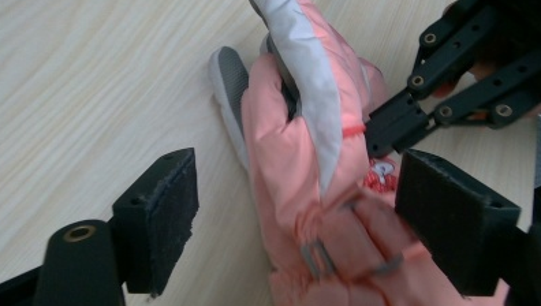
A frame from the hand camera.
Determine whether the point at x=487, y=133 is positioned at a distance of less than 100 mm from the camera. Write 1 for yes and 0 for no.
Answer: 0
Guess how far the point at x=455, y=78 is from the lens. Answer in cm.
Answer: 16.0 cm.
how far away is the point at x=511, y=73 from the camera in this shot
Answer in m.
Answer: 0.130 m.
